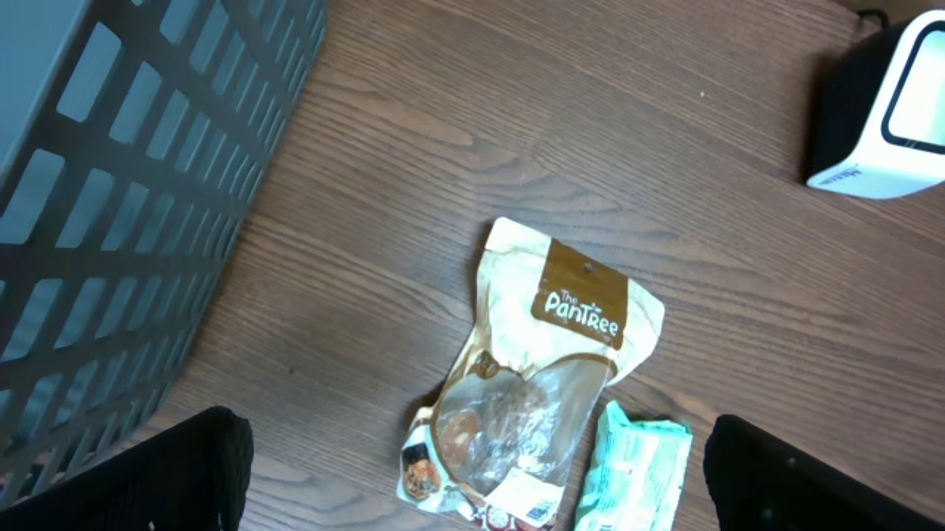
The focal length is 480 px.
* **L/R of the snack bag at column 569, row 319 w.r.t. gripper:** Right
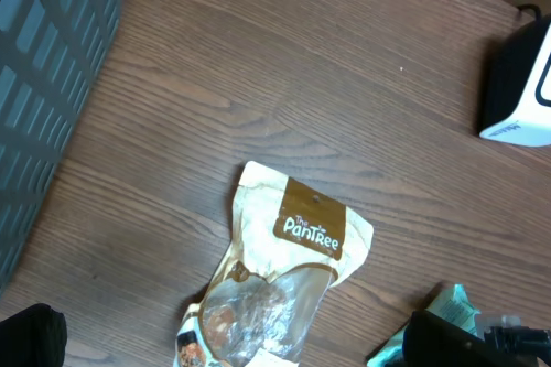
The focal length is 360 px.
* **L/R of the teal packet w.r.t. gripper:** Right
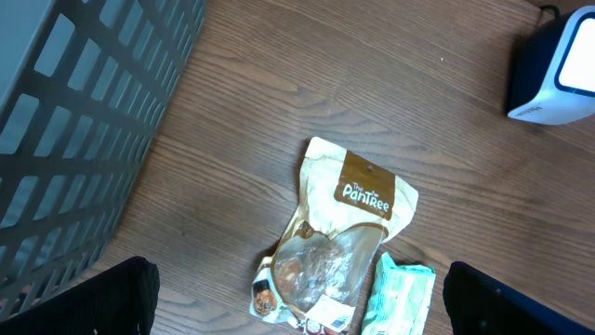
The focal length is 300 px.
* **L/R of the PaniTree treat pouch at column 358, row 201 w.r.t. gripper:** Right
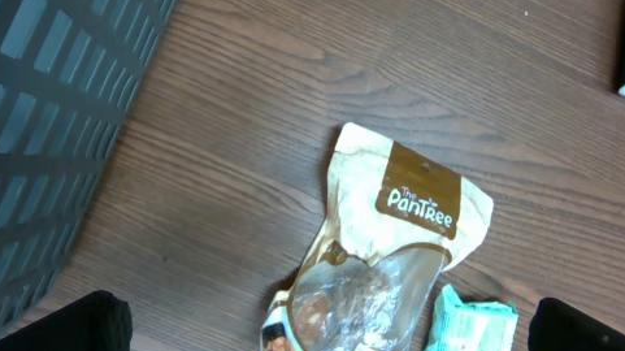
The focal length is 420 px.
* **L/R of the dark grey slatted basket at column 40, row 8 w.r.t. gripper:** Left
